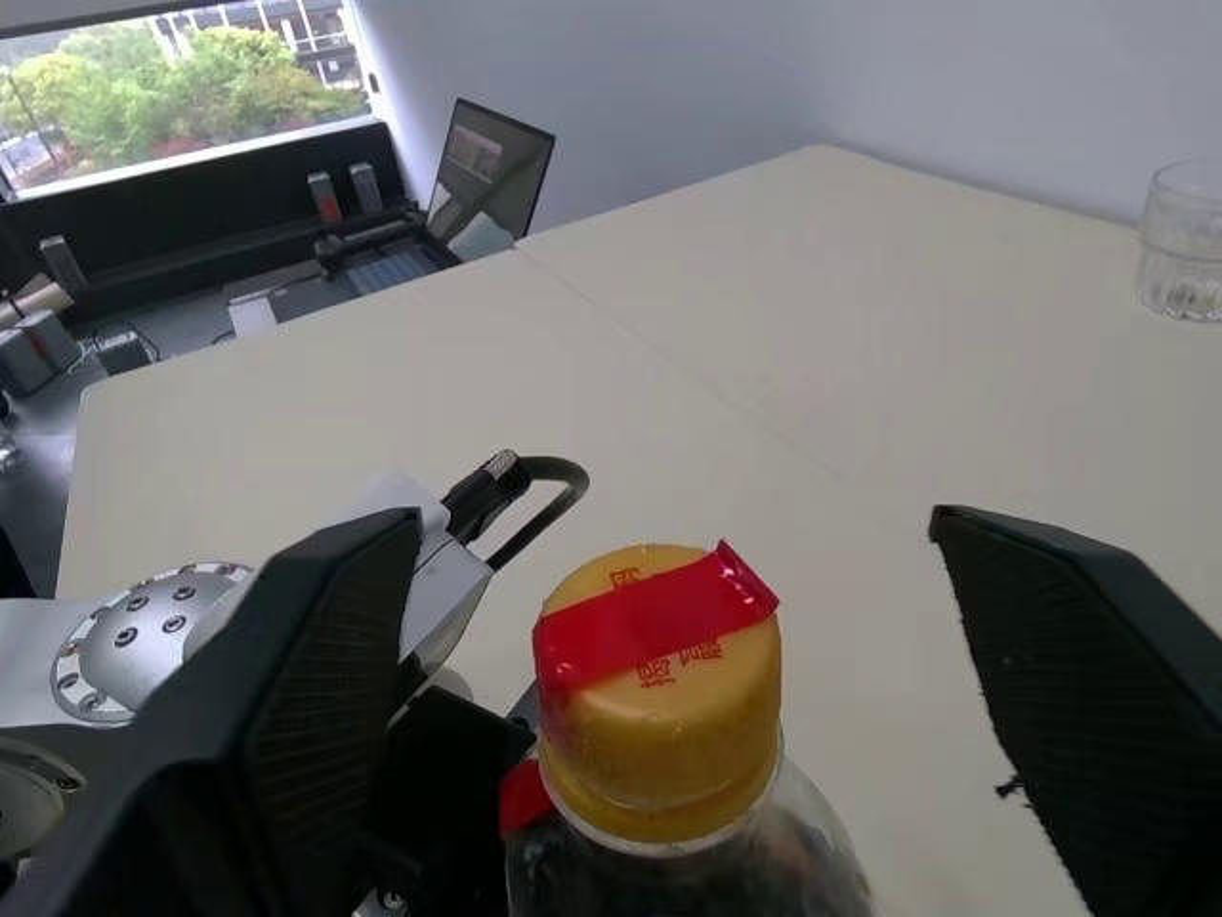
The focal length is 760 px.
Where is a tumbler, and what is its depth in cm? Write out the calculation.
Pixel: (1184, 237)
Edges: (1178, 163), (1178, 318)
Size in pixels = 318 - 163 = 155 px
Real size ≈ 10.3 cm
Distance from the camera = focal length × real size / size in pixels = 760 × 10.3 / 155 = 50.5 cm
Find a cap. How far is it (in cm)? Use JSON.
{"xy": [659, 684], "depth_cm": 8.0}
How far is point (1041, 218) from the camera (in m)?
0.68
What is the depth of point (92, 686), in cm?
19.9
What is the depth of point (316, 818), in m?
0.07
